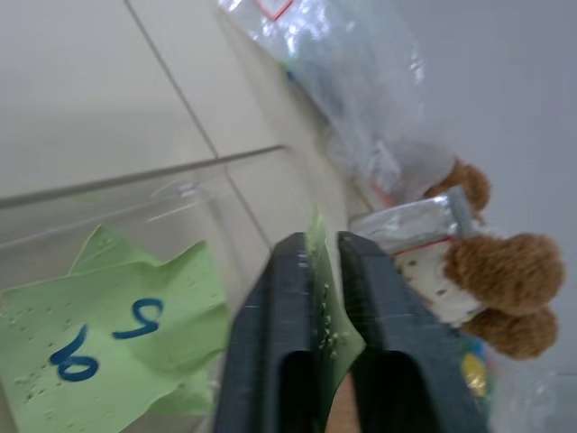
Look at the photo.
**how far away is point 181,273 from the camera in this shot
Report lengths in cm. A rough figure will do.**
about 12 centimetres

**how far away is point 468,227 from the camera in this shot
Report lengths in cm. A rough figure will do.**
about 29 centimetres

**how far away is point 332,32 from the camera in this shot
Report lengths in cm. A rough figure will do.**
about 33 centimetres

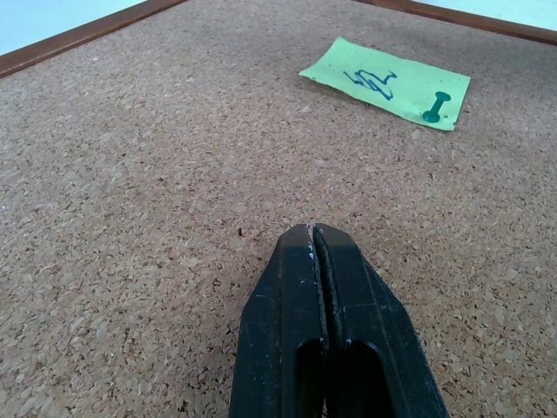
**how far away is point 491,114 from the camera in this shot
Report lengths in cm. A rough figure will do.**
about 16 centimetres

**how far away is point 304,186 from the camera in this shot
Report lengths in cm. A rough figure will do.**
about 13 centimetres

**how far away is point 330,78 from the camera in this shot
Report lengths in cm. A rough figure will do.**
about 17 centimetres

